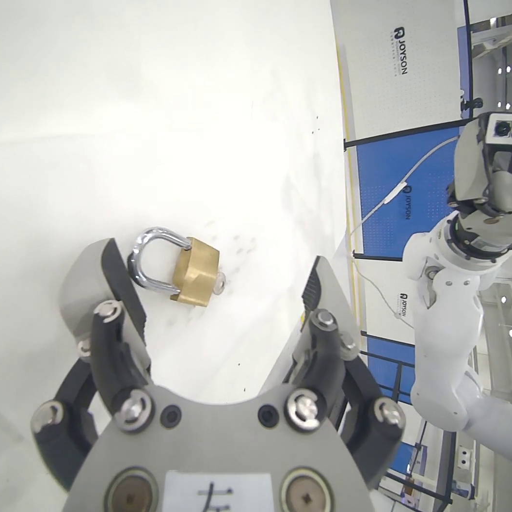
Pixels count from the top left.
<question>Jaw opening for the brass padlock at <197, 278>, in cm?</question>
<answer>around 4 cm</answer>
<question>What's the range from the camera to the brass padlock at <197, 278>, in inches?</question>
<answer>around 6 in</answer>
